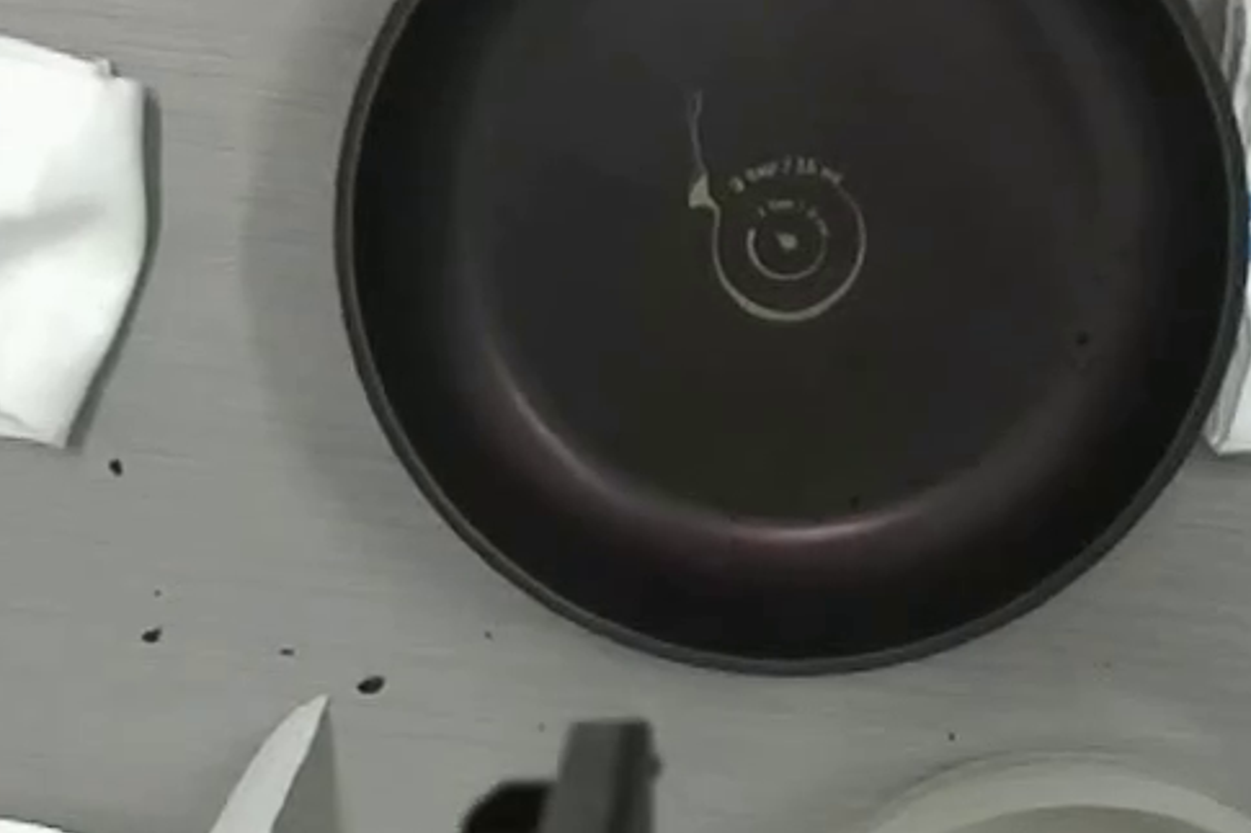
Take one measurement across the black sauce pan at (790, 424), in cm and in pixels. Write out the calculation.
Actual span ~ 30.4 cm
Edge pixels: (380, 28), (1213, 409)
Span in pixels = sqrt((1213 - 380)**2 + (409 - 28)**2) = 916 px
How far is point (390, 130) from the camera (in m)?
0.636
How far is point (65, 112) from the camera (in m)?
0.660
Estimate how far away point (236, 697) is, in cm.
77.7
